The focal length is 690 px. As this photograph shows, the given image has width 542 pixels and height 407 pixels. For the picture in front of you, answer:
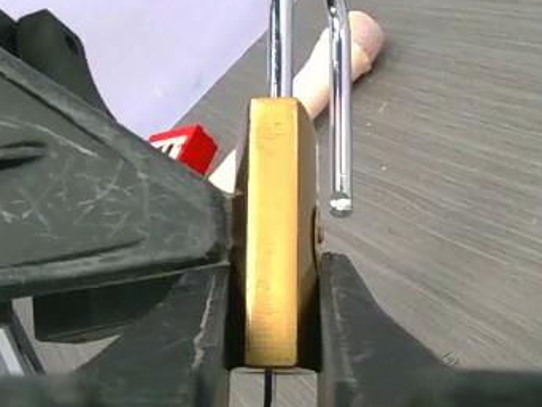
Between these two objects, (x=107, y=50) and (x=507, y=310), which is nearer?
(x=507, y=310)

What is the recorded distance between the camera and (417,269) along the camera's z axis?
415mm

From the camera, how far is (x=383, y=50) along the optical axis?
0.585 metres

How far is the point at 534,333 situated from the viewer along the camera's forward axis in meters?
0.346

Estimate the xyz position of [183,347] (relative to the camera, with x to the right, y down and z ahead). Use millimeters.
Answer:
(-11, 19, 91)

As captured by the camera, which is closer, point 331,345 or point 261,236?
point 331,345

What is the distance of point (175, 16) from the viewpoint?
76.2 cm

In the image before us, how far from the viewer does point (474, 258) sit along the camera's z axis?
0.396 meters

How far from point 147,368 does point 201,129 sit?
55.0 centimetres

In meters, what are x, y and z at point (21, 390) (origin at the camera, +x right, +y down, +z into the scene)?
(-0.012, 0.009, 0.035)

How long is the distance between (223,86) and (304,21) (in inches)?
4.20

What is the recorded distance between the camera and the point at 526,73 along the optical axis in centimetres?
46.8

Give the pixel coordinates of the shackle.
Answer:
(342, 91)

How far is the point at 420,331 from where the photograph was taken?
0.386 m

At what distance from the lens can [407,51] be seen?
22.21 inches

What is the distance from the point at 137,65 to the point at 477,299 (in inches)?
19.88

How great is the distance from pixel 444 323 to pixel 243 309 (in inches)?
11.32

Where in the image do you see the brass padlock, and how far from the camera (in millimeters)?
(278, 202), 117 millimeters

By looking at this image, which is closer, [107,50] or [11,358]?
[11,358]
